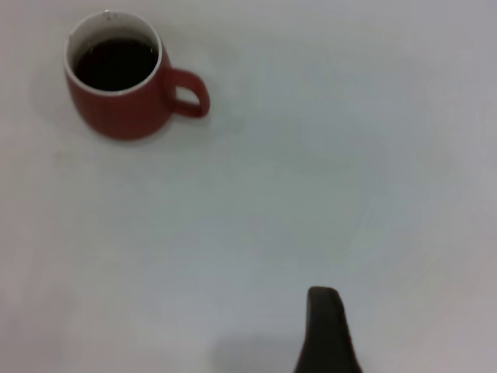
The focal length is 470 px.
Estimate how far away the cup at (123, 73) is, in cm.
39.4
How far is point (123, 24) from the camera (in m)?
0.43
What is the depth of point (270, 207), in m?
0.45
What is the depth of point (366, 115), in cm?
48.9
